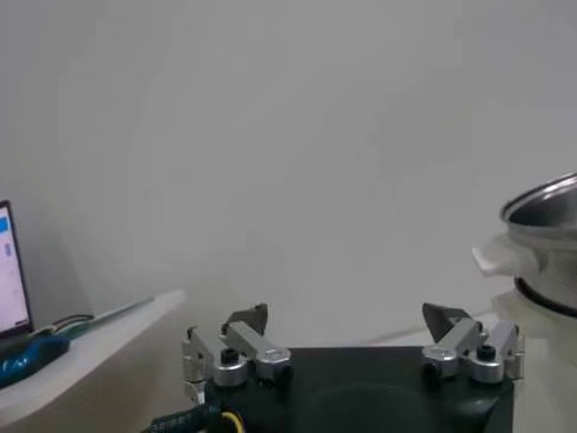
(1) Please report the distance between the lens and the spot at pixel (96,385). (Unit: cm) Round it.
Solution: 81cm or so.
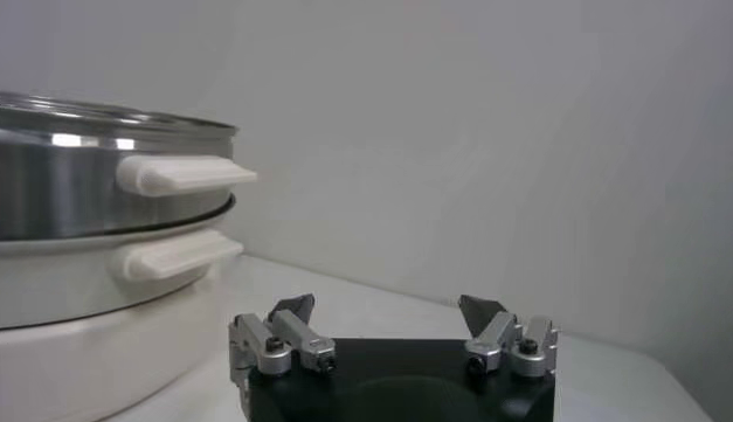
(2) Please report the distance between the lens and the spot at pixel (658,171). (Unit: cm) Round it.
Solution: 46cm or so.
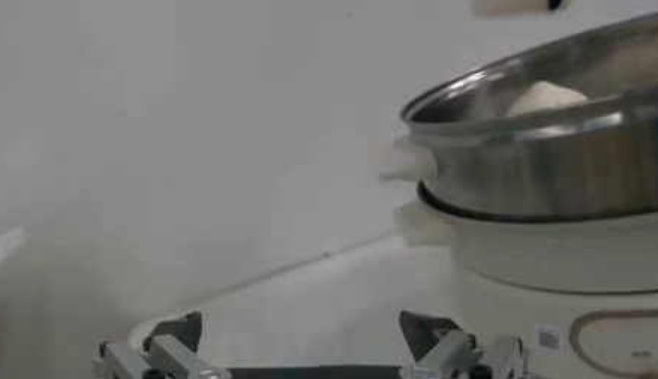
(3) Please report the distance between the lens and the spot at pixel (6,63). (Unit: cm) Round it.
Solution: 63cm or so.
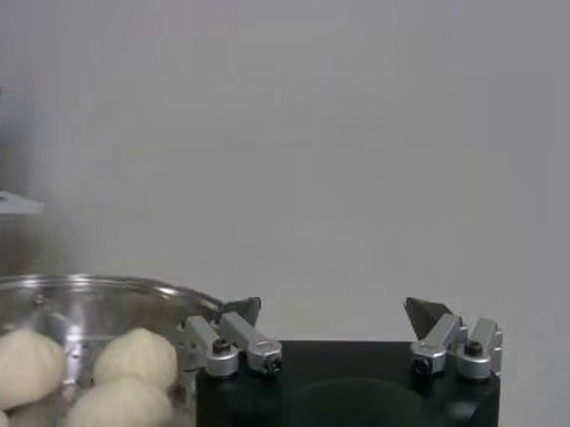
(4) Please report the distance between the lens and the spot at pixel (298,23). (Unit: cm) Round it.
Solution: 61cm or so.
